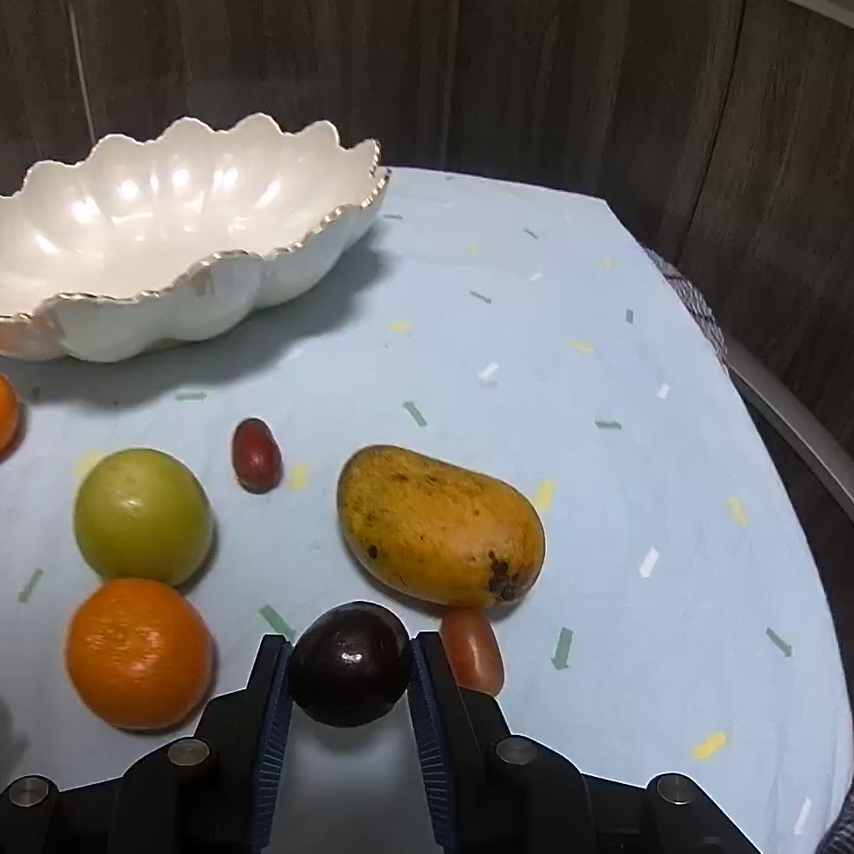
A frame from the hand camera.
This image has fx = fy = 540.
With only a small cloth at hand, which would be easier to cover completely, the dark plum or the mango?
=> the dark plum
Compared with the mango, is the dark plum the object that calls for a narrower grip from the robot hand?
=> yes
